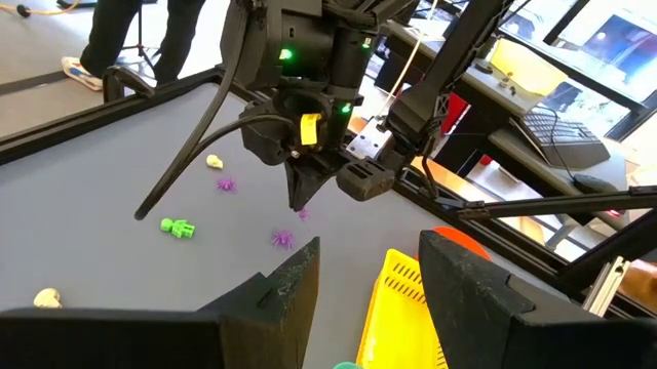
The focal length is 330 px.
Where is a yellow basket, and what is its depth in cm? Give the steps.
Position in the image: (537, 76)
Opposite edges: (496, 48), (554, 88)
Apparent span = sqrt((554 - 496)^2 + (88 - 48)^2) = 70 px
True span ≈ 19.8 cm
Distance from the camera = focal length * true span / apparent span = 330 * 19.8 / 70 = 93.3 cm
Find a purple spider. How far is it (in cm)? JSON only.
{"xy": [281, 237], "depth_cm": 42.3}
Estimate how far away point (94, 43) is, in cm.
160.6
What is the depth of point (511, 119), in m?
0.833
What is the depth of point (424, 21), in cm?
98.7
